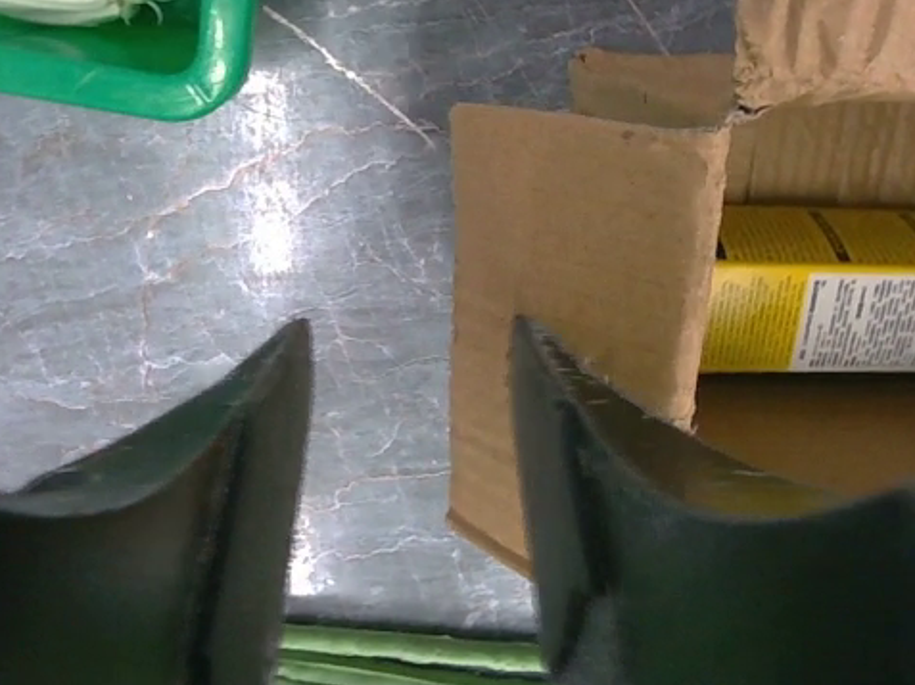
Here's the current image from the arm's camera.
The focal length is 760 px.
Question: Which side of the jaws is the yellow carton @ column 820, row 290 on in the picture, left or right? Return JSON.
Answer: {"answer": "right"}

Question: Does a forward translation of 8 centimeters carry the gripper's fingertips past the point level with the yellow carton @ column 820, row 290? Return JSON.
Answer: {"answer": true}

